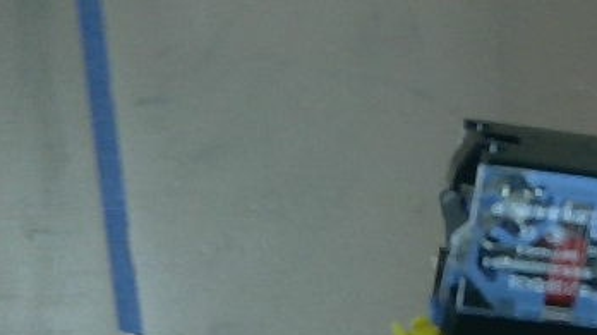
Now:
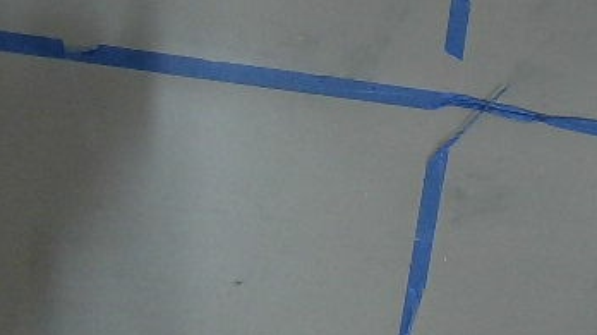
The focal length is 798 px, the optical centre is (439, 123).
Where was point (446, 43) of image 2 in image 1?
[119, 320]
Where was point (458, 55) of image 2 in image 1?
[137, 331]
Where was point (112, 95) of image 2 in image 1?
out of view
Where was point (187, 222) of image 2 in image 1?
out of view
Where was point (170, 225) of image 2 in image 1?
out of view
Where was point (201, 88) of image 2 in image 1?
out of view
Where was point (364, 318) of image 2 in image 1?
out of view
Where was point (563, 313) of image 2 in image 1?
out of view
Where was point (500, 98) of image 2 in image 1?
out of view
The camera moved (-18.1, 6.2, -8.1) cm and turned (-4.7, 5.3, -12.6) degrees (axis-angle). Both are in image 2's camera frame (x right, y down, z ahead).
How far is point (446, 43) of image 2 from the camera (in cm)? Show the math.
In image 1: (119, 320)
Lens distortion: small
Without the rotation = (119, 320) rotated by (4.7, -5.3, 12.6) degrees = (5, 175)
Parallax in x = 5 − 446 = -441 px
Pixels from centre = 5 − 439 = -434 px
Depth = (focal length × move right − pixels from centre × move ahead) ÷ parallax = (798 × (-18.1) − (-434) × (-8.1)) ÷ (-441) = (-14443.8 − 3515.4) ÷ (-441) = -17959.2 ÷ (-441) = 40.7 cm
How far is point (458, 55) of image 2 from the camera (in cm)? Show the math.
In image 1: (137, 331)
Lens distortion: small
Without the rotation = (137, 331) rotated by (4.7, -5.3, 12.6) degrees = (22, 190)
Parallax in x = 22 − 458 = -436 px
Pixels from centre = 22 − 439 = -417 px
Depth = (focal length × move right − pixels from centre × move ahead) ÷ parallax = (798 × (-18.1) − (-417) × (-8.1)) ÷ (-436) = (-14443.8 − 3377.7) ÷ (-436) = -17821.5 ÷ (-436) = 40.9 cm
